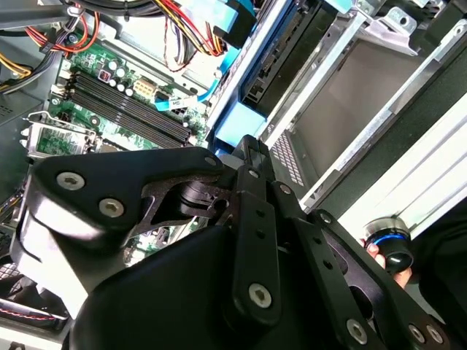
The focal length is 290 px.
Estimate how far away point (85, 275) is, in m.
0.07
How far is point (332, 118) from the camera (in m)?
0.26
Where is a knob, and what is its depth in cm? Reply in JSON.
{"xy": [391, 244], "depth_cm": 38.9}
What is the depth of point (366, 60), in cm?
24.4
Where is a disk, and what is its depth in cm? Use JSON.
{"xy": [238, 124], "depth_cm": 17.8}
